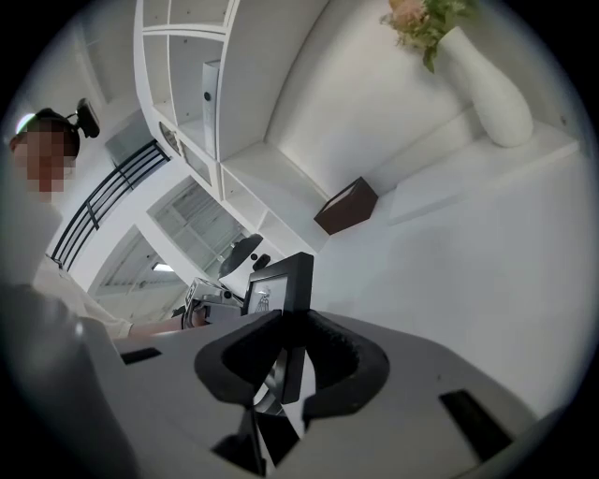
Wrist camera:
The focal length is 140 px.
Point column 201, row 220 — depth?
Looks like 3087 mm.
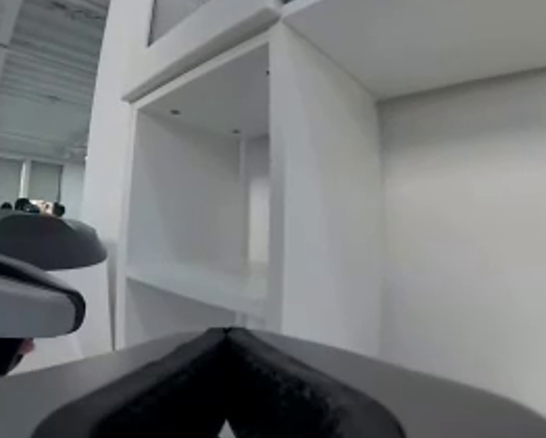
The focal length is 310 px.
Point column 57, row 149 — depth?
Looks like 3726 mm.
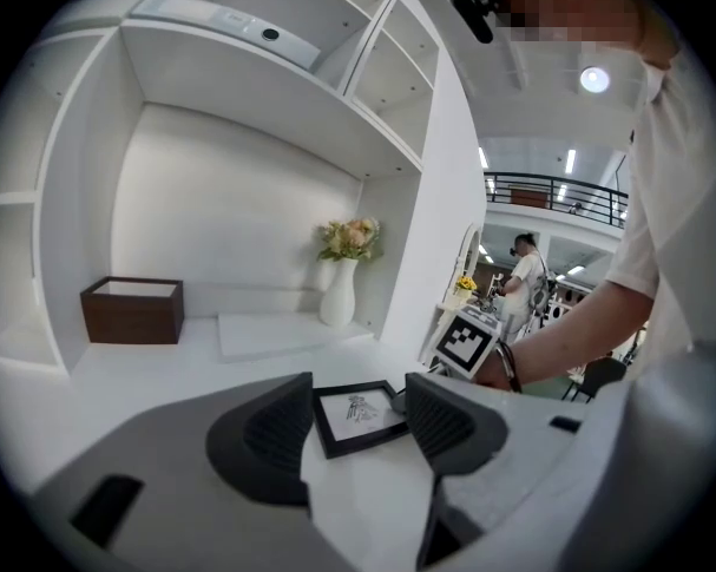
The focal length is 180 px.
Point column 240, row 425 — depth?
Looks like 42 mm.
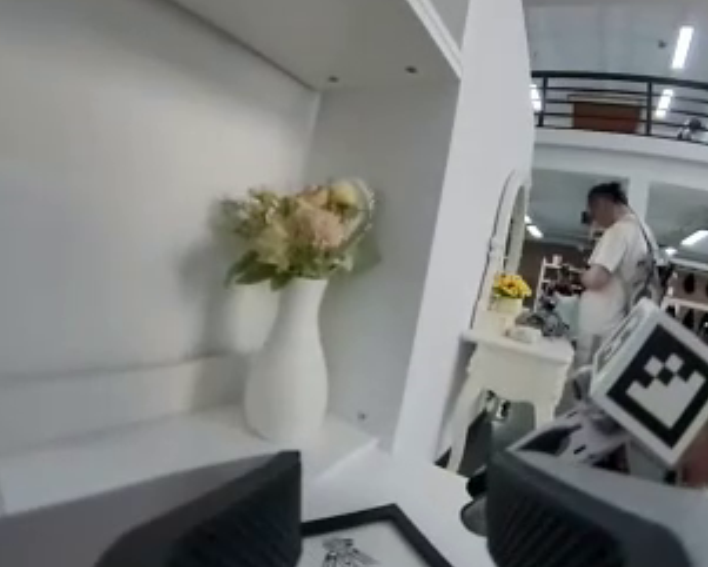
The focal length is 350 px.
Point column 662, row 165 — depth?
Looks like 2875 mm.
